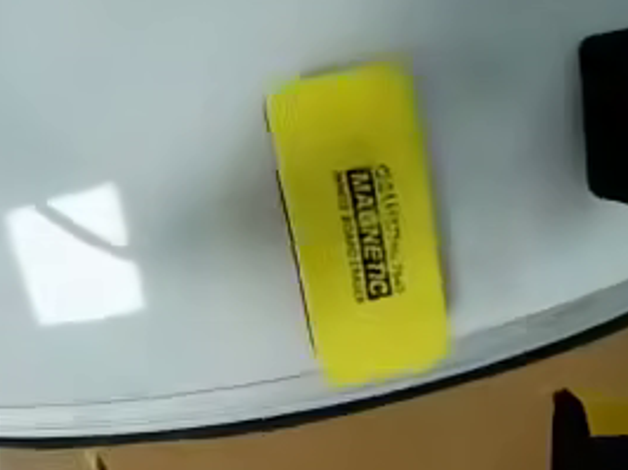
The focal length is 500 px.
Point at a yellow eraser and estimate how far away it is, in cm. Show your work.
Position in the image: (348, 145)
Edge pixels: (293, 238), (432, 211)
Span in pixels = sqrt((432 - 293)^2 + (238 - 211)^2) = 142 px
True span ≈ 4.8 cm
Depth = focal length * true span / span in pixels = 500 * 4.8 / 142 = 16.9 cm
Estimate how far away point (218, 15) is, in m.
0.179
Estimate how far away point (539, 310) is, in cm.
19.5
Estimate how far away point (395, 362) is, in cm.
16.7
